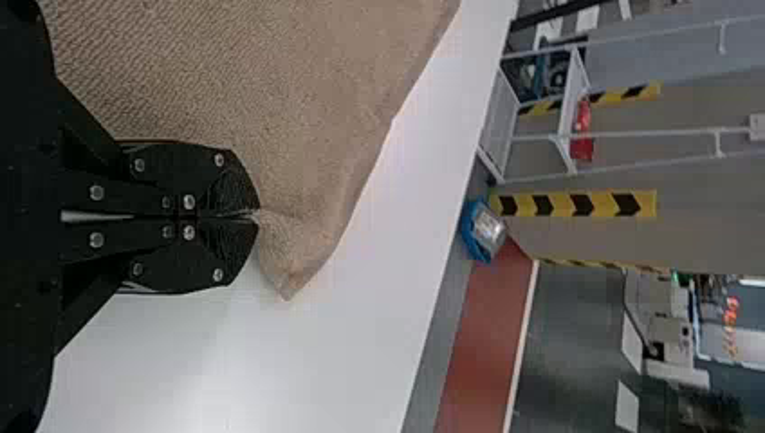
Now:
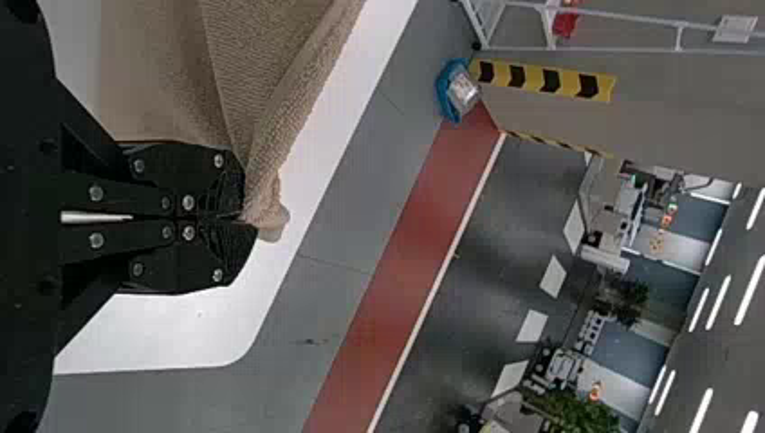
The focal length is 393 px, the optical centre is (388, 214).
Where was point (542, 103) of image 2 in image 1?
[578, 228]
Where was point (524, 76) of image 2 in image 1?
[550, 204]
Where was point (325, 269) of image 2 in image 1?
out of view
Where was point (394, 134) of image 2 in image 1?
hidden
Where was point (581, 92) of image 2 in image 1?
[621, 211]
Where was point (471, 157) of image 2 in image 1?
[509, 294]
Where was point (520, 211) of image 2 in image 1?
[572, 340]
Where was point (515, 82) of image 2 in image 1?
[541, 211]
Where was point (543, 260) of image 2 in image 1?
[610, 389]
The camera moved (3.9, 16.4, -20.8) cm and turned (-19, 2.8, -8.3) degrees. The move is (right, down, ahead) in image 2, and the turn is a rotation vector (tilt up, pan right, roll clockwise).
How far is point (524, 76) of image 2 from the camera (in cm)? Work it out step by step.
Match in image 1: (550, 204)
Lens distortion: small
Corrected for the turn = (550, 204) rotated by (19, -2.8, 8.3) degrees = (546, 93)
Shift in x = 546 - 524 = 22 px
Pixels from centre = 546 - 388 = 158 px
Depth = (focal length * move right - pixels from centre * move ahead) / shift = (393 * 3.9 - 158 * (-20.8)) / 22 = (1532.7 - (-3286.4)) / 22 = 4819.1 / 22 = 219.1 cm
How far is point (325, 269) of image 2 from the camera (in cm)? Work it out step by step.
Match in image 1: out of view, so can't triangulate
Estimated depth ≈ 194.1 cm
